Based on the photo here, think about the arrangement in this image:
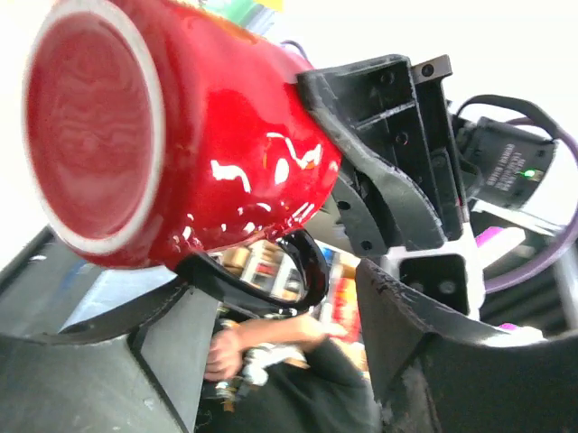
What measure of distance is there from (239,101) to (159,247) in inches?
1.76

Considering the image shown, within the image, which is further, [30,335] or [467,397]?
[30,335]

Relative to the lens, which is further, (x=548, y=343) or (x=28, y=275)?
(x=28, y=275)

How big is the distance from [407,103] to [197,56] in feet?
0.376

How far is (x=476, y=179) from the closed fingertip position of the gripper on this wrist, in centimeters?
16.1

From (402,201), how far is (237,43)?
110 mm

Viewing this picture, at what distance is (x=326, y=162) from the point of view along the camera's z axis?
0.134 metres

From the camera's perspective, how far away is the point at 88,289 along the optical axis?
0.386 metres

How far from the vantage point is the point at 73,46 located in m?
0.093

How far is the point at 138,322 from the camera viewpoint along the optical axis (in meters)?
0.079

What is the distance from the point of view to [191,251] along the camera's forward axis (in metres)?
0.100

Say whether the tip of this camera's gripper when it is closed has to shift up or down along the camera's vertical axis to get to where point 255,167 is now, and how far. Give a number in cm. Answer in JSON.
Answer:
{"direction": "up", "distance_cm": 3.4}

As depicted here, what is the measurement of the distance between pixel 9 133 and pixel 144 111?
0.605 feet

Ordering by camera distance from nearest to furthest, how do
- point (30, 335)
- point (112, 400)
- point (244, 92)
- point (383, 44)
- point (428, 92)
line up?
point (112, 400), point (244, 92), point (428, 92), point (30, 335), point (383, 44)

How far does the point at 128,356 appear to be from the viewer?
67mm

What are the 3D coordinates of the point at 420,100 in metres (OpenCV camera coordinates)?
(0.064, -0.059, 0.174)

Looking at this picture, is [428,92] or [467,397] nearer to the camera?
[467,397]

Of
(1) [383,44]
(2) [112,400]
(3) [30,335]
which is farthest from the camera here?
(1) [383,44]

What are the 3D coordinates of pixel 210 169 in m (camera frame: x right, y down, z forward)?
(-0.020, -0.013, 0.088)

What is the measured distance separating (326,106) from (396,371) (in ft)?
0.276

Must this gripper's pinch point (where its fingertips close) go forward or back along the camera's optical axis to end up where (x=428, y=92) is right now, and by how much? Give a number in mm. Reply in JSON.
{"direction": "forward", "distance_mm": 24}

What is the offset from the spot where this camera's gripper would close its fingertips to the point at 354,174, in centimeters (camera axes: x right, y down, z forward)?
(3.2, -4.1, 1.9)

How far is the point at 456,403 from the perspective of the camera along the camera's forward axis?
0.201ft

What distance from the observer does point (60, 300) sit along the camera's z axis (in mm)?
335

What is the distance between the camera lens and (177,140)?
0.274 ft

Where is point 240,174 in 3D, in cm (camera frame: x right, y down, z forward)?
(-1.4, -1.3, 9.7)
